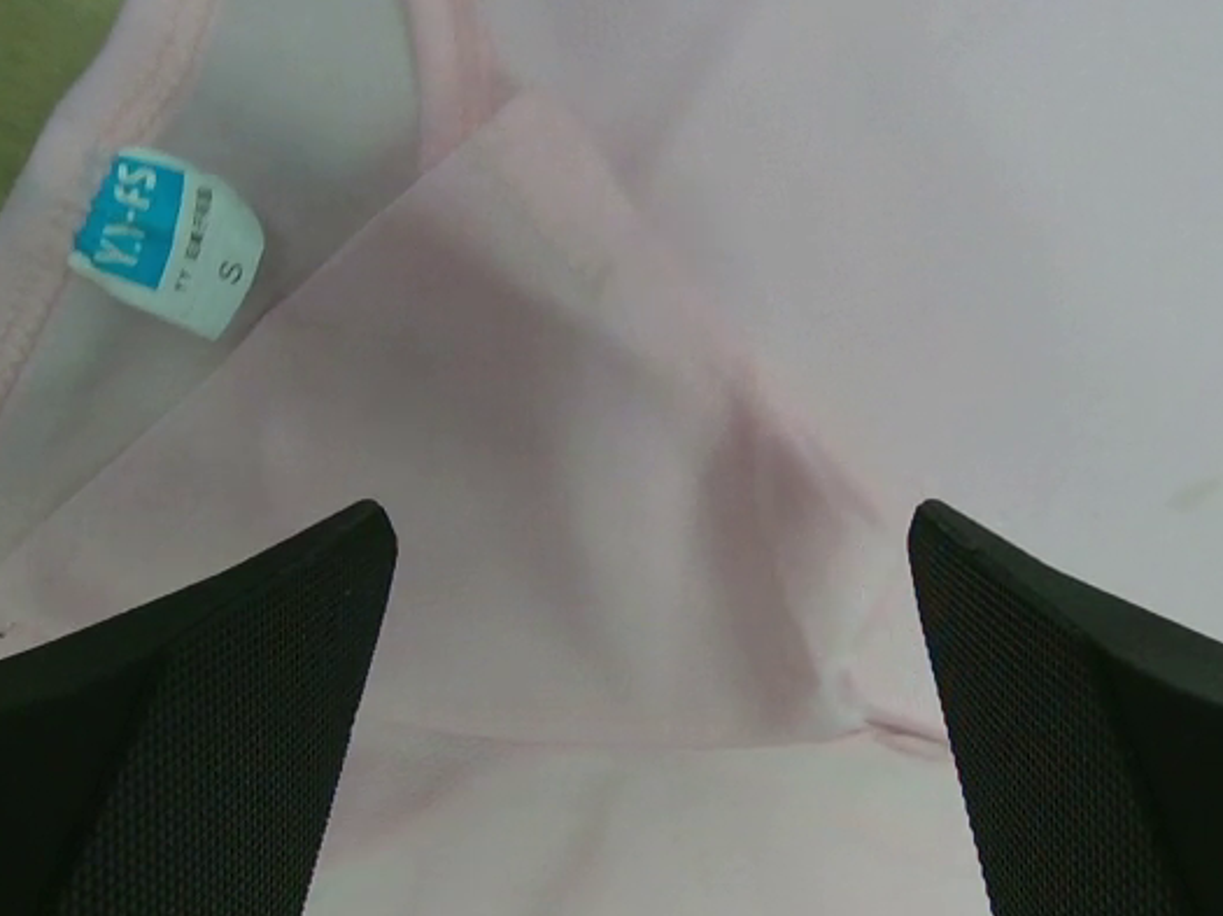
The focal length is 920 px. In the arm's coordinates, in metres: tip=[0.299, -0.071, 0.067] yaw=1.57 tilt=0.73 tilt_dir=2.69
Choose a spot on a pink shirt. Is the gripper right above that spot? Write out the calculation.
Pink shirt: pixel (912, 143)
Where the gripper would land: (570, 447)
Gap right in the picture ≈ 0.080 m
Gap up in the picture ≈ 0.063 m
Picture right, in the arm's axes = (cos(yaw), sin(yaw)) = (cos(1.57), sin(1.57)) = (0.001, 1.000)
Picture up, in the arm's axes = (-sin(yaw), cos(yaw)) = (-1.000, 0.001)
Move = gap right · picture right + gap up · picture up = 0.080 · (0.001, 1.000) + 0.063 · (-1.000, 0.001) = (-0.063, 0.080) m
Target = tip + move = (0.299, -0.071) + (-0.063, 0.080) = (0.236, 0.009) m
Length of the move = √((-0.063)² + 0.080²) = 0.102 m
Lined up (within 0.02 m)? 0.102 ≥ 0.02, so no
